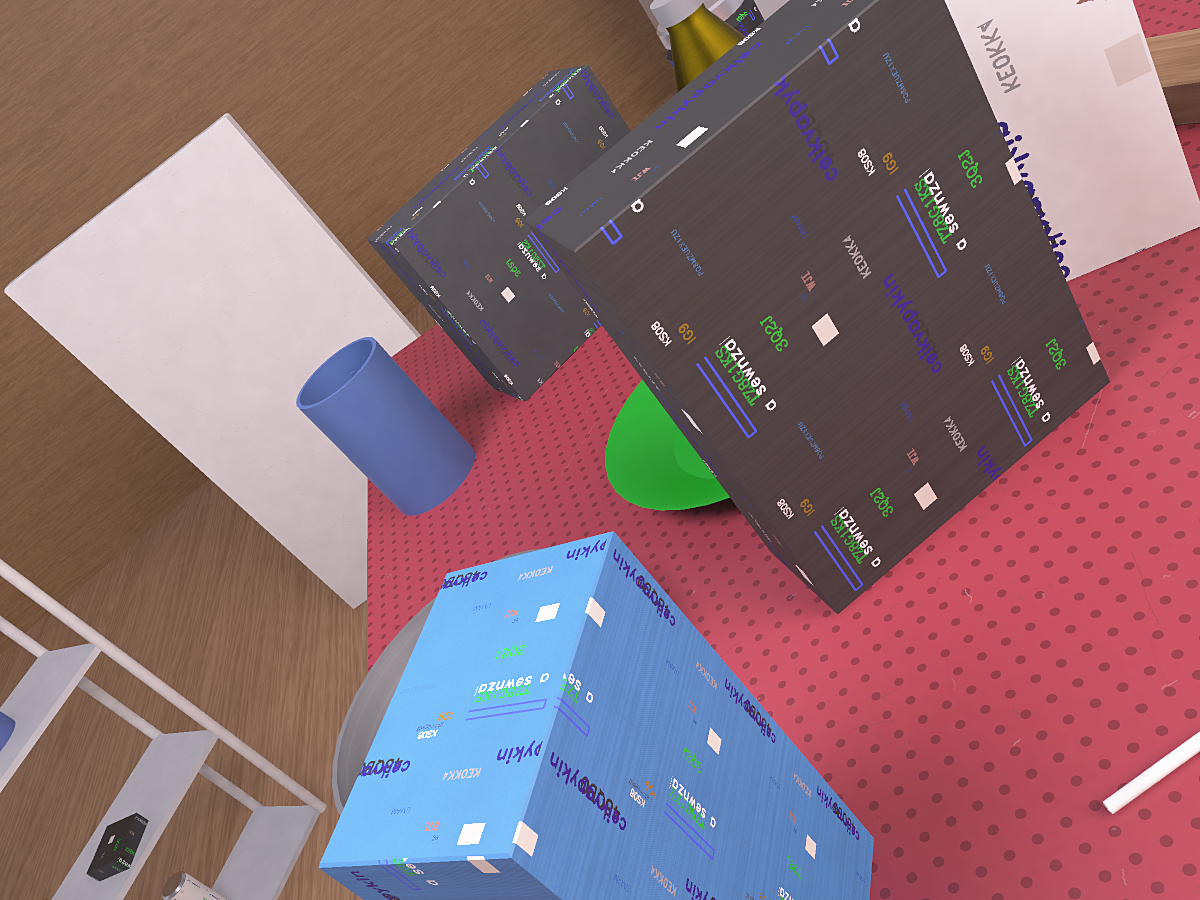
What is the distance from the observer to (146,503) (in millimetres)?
3690

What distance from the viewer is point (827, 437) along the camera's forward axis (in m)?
0.423

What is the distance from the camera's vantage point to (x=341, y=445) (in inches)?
28.26

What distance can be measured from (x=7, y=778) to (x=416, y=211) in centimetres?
134.0

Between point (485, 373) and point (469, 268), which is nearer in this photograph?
point (469, 268)

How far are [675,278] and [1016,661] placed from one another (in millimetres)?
190

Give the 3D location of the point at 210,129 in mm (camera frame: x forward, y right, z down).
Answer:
(1932, -707, -582)

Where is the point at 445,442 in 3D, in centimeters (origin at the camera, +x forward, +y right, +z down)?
(73.7, -10.7, -0.5)

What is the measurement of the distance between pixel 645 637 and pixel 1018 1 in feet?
1.079

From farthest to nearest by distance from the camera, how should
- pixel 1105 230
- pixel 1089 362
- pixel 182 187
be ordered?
pixel 182 187, pixel 1105 230, pixel 1089 362

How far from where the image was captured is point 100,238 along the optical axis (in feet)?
6.517

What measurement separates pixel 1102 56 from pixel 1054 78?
0.79 inches

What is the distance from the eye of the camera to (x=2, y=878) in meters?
2.555

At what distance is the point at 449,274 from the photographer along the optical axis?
726 mm

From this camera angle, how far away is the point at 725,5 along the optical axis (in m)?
0.730

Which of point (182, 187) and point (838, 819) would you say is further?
point (182, 187)

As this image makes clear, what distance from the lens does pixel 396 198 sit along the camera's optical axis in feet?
11.875
